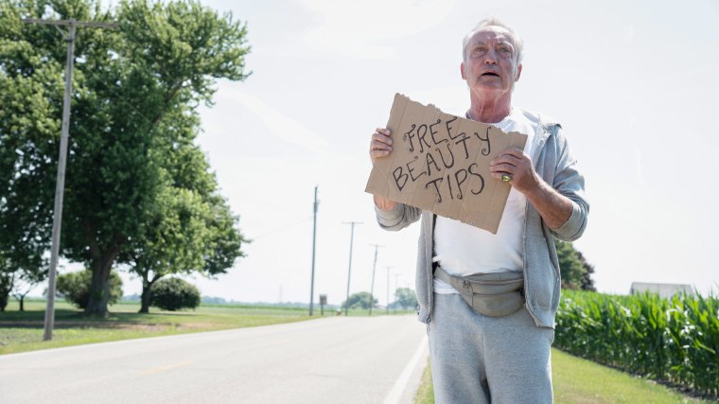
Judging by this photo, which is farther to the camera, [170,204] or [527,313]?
[170,204]

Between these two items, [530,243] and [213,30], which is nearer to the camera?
[530,243]

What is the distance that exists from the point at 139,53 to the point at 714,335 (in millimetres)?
27191

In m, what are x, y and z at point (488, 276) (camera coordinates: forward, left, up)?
(2.54, -0.44, -0.25)

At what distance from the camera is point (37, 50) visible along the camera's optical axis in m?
32.2

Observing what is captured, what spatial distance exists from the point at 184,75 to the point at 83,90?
423 cm

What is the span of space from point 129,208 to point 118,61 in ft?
22.4

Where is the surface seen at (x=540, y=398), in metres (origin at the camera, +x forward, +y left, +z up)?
(2.48, -0.60, -0.65)

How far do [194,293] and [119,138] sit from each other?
2876cm

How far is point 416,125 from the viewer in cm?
280

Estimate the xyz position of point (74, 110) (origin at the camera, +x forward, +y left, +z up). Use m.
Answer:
(31.12, 11.84, 3.81)

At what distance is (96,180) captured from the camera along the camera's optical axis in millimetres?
31672

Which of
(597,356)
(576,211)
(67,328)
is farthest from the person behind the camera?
(67,328)

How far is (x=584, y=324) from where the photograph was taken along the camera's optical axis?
19094mm

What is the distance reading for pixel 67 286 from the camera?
1959 inches

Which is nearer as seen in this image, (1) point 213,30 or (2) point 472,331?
(2) point 472,331

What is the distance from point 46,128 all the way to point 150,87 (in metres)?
4.62

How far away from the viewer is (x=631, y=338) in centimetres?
1518

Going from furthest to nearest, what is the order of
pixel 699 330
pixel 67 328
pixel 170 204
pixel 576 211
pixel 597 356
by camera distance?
pixel 170 204 > pixel 67 328 > pixel 597 356 > pixel 699 330 > pixel 576 211

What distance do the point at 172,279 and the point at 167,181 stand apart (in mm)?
27850

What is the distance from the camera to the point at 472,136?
2.65 meters

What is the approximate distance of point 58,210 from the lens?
19203 millimetres

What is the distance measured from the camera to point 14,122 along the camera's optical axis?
29.2 metres
